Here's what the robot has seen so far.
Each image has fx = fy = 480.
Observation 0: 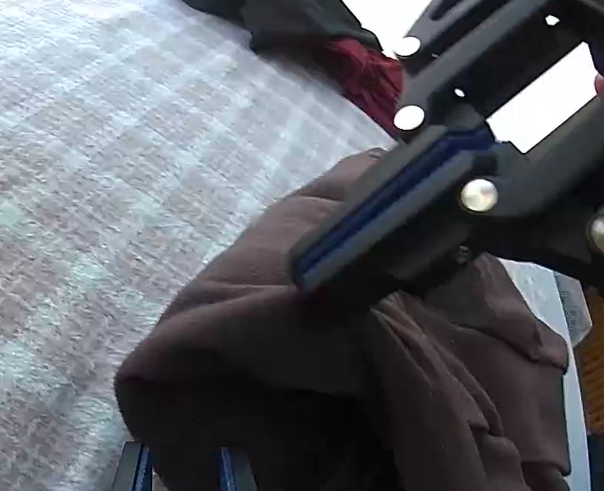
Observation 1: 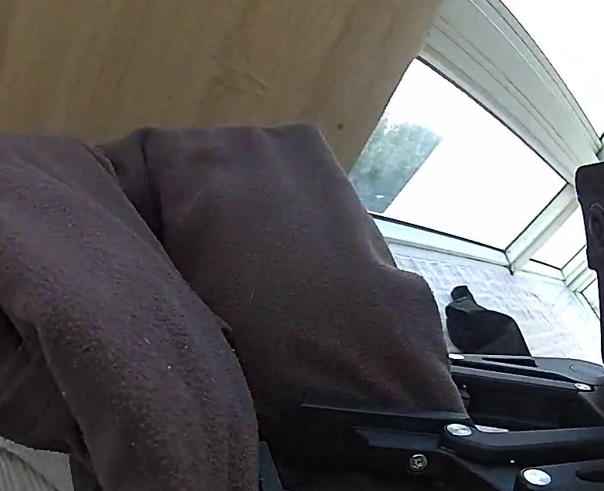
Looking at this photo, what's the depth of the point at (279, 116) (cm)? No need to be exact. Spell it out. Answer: forty-four centimetres
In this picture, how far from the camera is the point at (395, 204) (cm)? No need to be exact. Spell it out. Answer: eighty-three centimetres
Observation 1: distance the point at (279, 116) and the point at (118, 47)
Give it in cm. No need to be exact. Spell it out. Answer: seventeen centimetres
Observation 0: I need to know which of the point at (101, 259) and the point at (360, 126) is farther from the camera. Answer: the point at (360, 126)
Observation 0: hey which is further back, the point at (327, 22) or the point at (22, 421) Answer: the point at (327, 22)
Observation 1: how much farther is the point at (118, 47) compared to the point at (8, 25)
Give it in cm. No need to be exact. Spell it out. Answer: six centimetres
